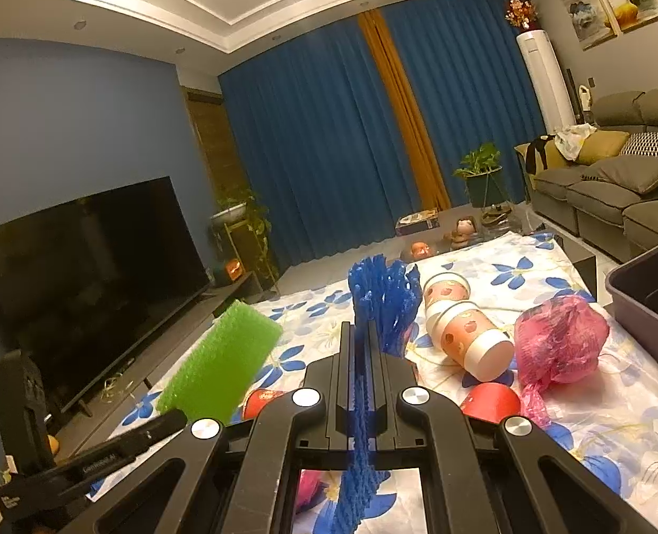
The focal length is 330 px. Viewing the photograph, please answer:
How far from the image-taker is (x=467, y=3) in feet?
7.887

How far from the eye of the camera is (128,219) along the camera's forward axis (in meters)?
1.679

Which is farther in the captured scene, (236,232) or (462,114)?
(462,114)

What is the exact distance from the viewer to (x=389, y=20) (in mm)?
2687

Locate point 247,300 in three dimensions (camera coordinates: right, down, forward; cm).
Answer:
(-60.7, 24.9, 238.5)

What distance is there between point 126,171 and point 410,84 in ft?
8.925

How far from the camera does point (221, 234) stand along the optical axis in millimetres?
2544

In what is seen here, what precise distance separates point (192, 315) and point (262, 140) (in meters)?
2.269

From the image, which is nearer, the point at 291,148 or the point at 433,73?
the point at 433,73

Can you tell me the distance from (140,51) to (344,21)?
2.098 meters

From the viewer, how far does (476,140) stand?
9.597 feet

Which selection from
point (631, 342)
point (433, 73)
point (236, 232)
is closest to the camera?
point (631, 342)

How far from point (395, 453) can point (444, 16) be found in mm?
3800

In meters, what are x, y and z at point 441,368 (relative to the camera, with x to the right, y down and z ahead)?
(0.134, 0.125, 0.370)

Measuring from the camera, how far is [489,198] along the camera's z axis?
1.286 m

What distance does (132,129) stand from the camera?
76.34 inches

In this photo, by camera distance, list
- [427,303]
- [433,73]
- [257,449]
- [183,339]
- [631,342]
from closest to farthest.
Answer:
[257,449]
[631,342]
[427,303]
[183,339]
[433,73]

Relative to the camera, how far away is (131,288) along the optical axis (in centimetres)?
162.1

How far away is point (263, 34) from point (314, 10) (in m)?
0.563

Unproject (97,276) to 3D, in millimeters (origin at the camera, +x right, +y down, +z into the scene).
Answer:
(-1224, 60, 1419)

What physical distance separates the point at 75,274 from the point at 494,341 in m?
1.751

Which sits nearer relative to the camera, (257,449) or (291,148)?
(257,449)

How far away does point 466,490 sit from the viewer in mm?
48
